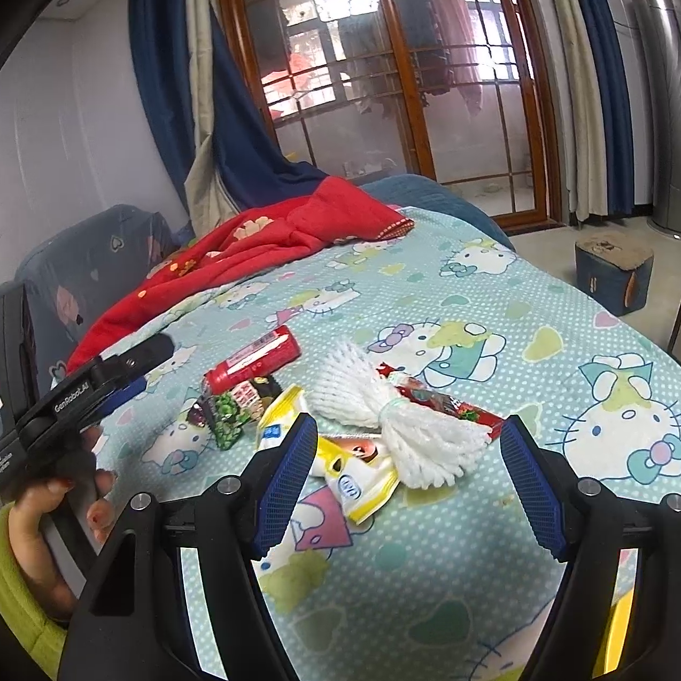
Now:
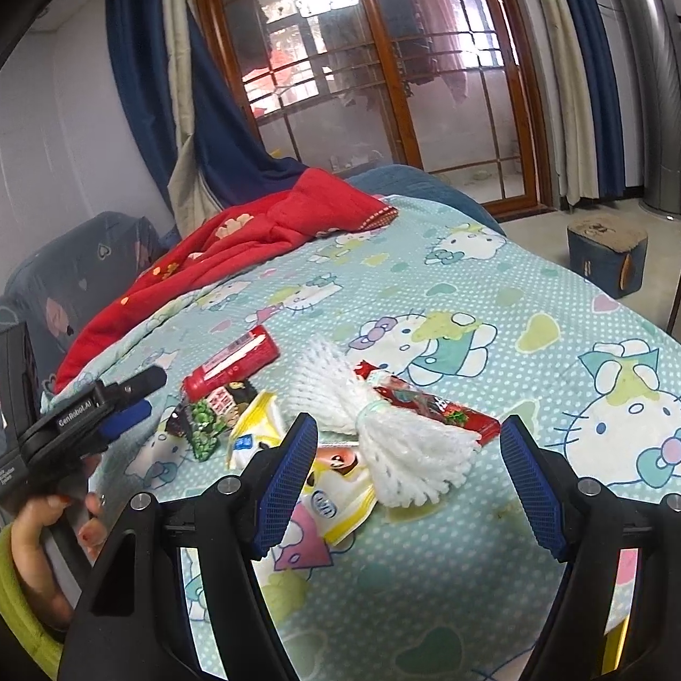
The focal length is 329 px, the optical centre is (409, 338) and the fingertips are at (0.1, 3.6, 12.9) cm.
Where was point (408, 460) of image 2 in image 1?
[429, 447]
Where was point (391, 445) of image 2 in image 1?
[414, 434]
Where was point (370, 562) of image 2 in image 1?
[387, 541]
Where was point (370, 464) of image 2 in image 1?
[392, 452]
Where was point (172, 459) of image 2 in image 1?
[193, 447]
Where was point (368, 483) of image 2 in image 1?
[389, 470]
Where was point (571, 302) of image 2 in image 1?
[574, 318]
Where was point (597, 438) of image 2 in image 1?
[593, 439]
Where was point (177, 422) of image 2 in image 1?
[199, 413]
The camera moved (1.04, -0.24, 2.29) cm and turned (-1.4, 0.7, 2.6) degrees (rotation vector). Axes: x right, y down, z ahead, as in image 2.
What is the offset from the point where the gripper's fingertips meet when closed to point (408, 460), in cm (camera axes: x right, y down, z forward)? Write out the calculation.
Match in image 1: (429, 447)
Lens distortion: small
Corrected for the turn = (429, 447) rotated by (1.4, -0.7, -2.6) degrees = (430, 437)
Shift in y = 437 - 460 = -23 px
Pixels from centre = 437 - 338 = 99 px
Depth = (focal length * move down - pixels from centre * move ahead) / shift = (329 * (-0.24) - 99 * 2.29) / (-23) = (-78.96 - 226.71) / (-23) = -305.67 / (-23) = 13.3 cm
Right of the camera ≈ 0.0 cm
Down from the camera ≈ 5.2 cm
Offset = (right, down, depth) - fingertips = (0.0, 5.2, 13.3) - (0.1, 3.6, 12.9) = (-0.1, 1.6, 0.4) cm
Would the fingertips close on that exact spot? maybe
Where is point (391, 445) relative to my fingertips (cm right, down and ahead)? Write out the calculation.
Match in image 1: (414, 434)
Lens distortion: small
Corrected for the turn = (414, 434) rotated by (1.4, -0.7, -2.6) degrees = (414, 425)
Shift in x = 414 - 391 = 23 px
Pixels from centre = 414 - 409 = 5 px
Depth = (focal length * move right - pixels from centre * move ahead) / shift = (329 * 1.04 - 5 * 2.29) / 23 = (342.16 - 11.45) / 23 = 330.71 / 23 = 14.4 cm
Right of the camera ≈ -0.8 cm
Down from the camera ≈ 4.9 cm
Offset = (right, down, depth) - fingertips = (-0.8, 4.9, 14.4) - (0.1, 3.6, 12.9) = (-0.9, 1.3, 1.5) cm
Would the fingertips close on that exact spot? maybe
